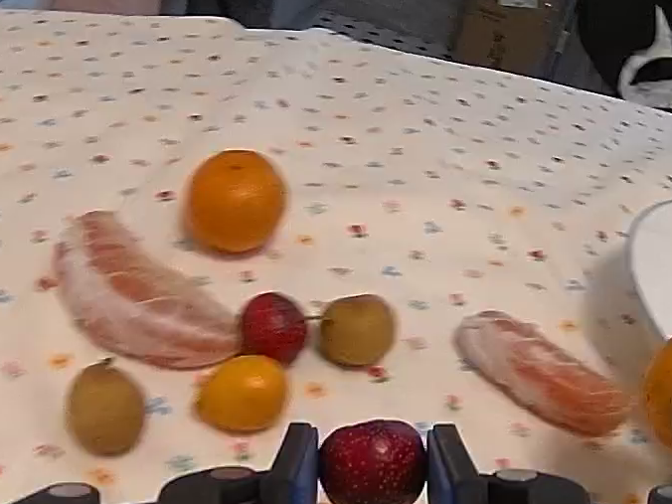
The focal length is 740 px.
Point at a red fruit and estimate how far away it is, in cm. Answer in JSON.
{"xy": [270, 322], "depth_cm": 24.9}
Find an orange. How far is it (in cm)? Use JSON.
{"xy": [237, 192], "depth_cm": 28.8}
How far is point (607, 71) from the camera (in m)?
1.204
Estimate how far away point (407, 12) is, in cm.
276.6
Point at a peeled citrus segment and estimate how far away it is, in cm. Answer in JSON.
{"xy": [132, 304], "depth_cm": 23.8}
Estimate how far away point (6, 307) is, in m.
0.245
